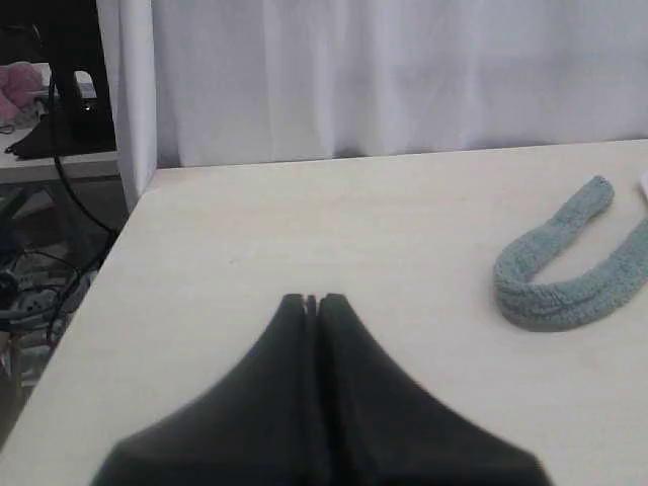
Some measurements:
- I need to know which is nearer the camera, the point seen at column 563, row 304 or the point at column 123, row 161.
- the point seen at column 563, row 304
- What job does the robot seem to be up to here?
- Possibly handling a soft item, but it's unclear.
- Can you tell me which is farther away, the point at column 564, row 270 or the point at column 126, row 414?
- the point at column 564, row 270
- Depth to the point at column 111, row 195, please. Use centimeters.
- 79.3cm
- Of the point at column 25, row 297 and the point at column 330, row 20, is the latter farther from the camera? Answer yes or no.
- no
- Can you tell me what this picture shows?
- A dark two-fingered gripper points over a pale tabletop with a curved, fuzzy blue-grey strip of fabric on the right and a light curtain behind.
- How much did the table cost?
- The photo can't tell us its price.
